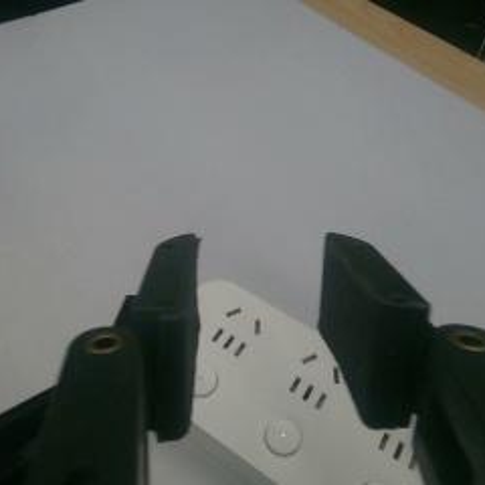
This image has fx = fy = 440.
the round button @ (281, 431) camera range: 18 centimeters
